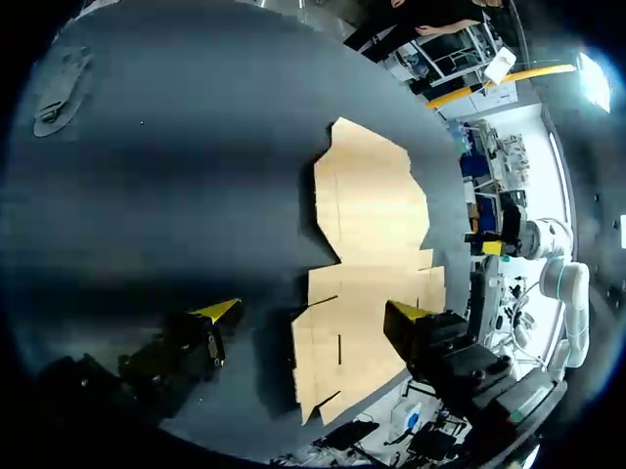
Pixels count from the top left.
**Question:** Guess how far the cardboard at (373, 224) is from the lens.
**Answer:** 25.8 cm.

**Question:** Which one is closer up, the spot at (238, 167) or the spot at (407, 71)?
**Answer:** The spot at (238, 167).

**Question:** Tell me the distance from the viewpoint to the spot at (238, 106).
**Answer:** 16.7 cm.

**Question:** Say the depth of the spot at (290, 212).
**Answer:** 19.3 cm.

